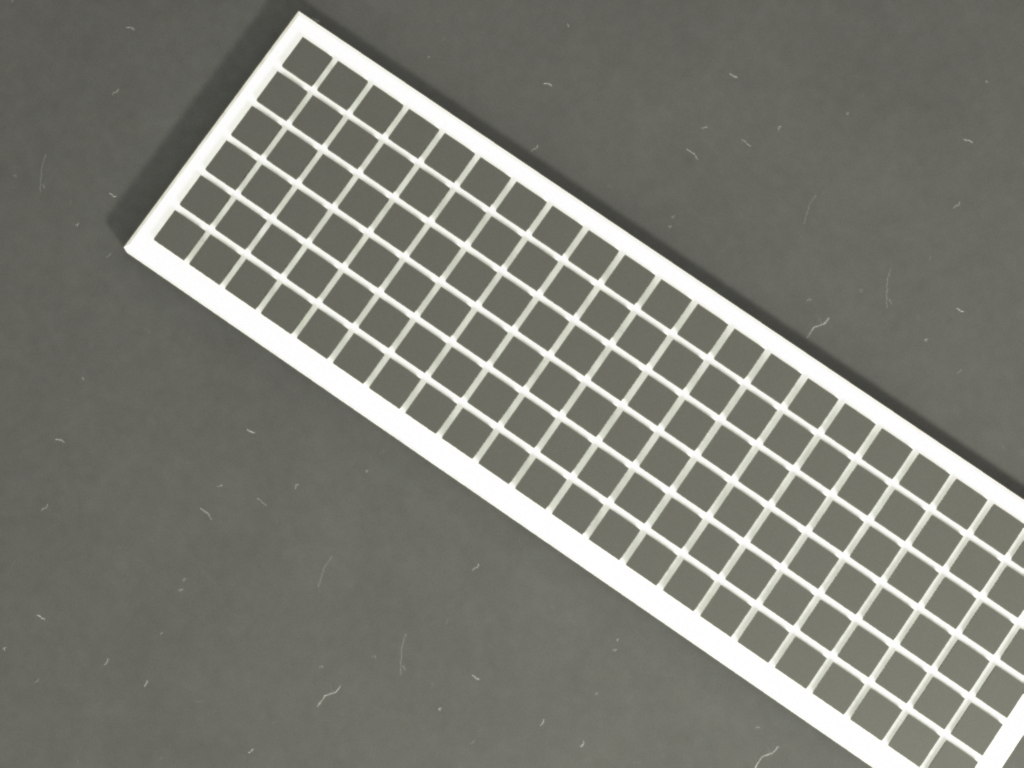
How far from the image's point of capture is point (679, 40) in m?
1.19

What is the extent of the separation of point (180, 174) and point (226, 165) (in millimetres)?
21

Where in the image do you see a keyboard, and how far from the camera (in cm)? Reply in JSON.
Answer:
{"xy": [607, 404], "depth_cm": 114.1}

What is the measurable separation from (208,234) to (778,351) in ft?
0.82

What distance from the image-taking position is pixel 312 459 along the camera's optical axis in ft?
3.78

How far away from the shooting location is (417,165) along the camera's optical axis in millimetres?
1163

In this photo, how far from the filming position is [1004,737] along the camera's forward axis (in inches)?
44.09

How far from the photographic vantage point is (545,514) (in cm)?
113.6

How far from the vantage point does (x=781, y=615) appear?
1.12 m

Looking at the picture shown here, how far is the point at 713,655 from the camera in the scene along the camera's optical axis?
3.713 ft

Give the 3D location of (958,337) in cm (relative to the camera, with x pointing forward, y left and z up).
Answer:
(116.5, -19.5, 2.0)

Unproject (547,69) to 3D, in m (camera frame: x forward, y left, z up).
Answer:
(1.185, -0.016, 0.140)

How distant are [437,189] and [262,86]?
0.09m

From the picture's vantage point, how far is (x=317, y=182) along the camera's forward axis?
1.16m

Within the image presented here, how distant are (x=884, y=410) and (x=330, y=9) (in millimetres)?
303
